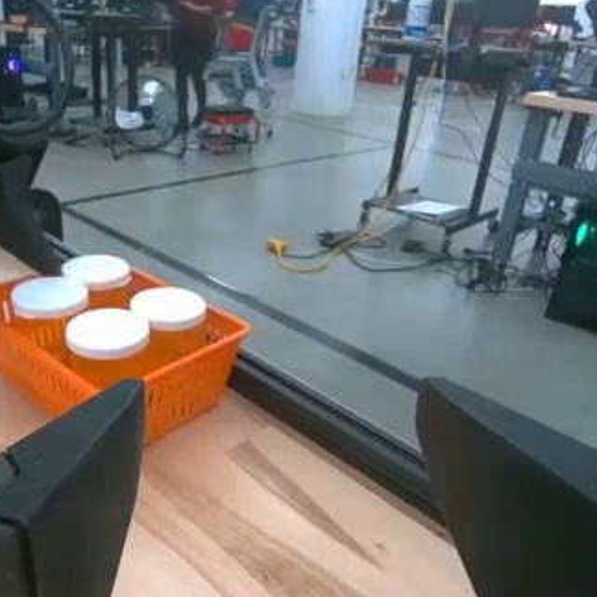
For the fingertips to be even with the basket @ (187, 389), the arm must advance 207 mm.
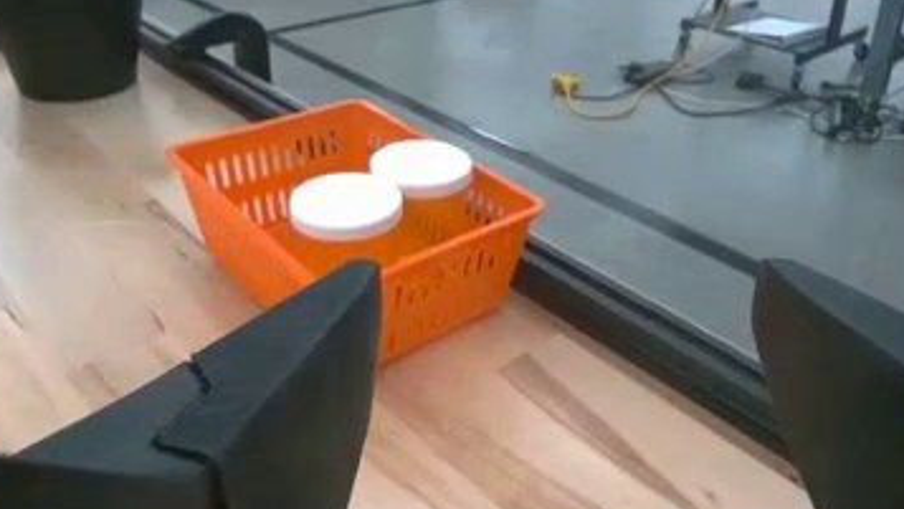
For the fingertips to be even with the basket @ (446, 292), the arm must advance 206 mm.
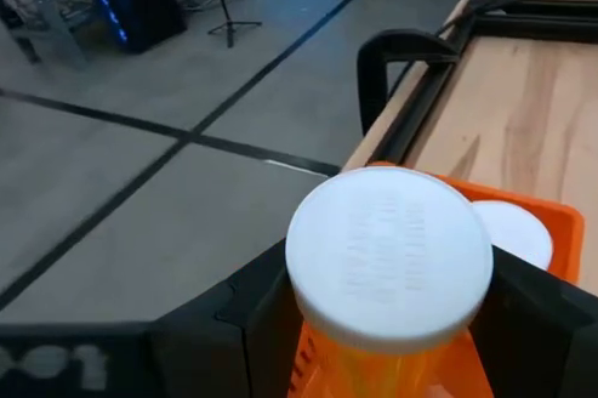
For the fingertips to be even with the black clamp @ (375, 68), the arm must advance 324 mm.
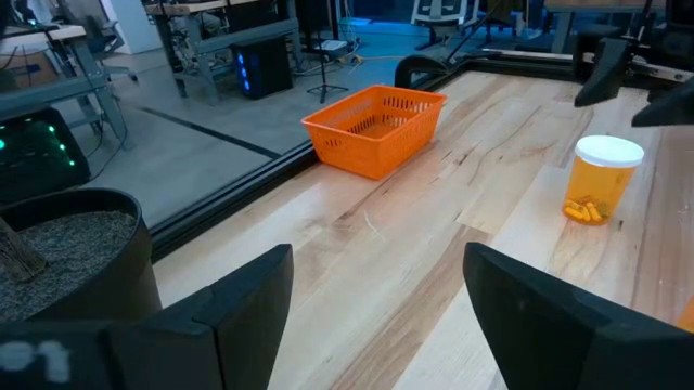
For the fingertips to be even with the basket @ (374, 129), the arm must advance 400 mm.
